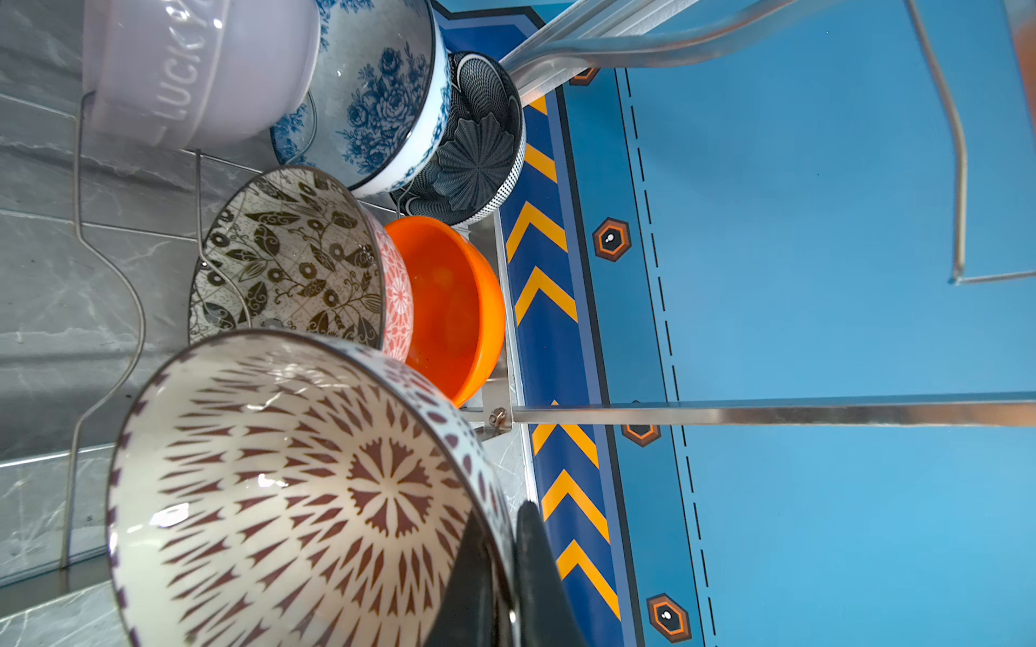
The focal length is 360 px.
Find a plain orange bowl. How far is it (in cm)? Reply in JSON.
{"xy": [422, 241], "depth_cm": 21.7}
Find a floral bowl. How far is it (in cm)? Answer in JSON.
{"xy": [379, 88], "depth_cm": 24.1}
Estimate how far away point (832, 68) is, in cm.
29.7
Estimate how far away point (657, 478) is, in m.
0.399
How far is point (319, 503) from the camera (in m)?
0.132
